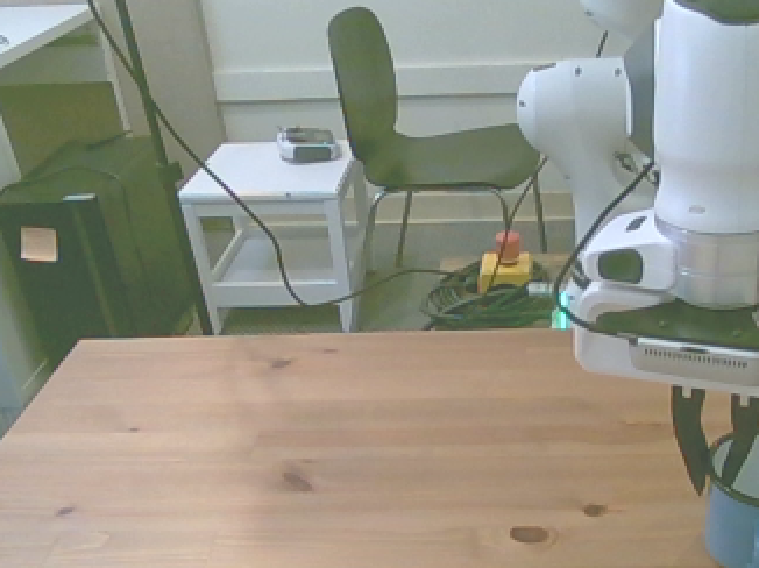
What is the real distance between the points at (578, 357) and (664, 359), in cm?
6.2
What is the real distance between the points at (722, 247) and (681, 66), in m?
0.10
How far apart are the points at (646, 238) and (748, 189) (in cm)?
7.7
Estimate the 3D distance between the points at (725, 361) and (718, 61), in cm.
19.7
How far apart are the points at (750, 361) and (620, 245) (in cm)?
11.4
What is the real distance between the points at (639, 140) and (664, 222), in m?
0.06
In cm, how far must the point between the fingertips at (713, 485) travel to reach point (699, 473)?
1.7
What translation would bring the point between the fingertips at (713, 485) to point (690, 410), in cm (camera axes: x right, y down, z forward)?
-2.6, -5.6, -3.9
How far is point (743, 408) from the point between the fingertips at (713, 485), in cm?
8.3
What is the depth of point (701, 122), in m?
0.50
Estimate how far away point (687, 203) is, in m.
0.53
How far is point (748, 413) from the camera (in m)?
0.62
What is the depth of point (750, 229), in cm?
52.4
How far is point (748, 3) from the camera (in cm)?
47.6
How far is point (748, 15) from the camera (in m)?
0.47
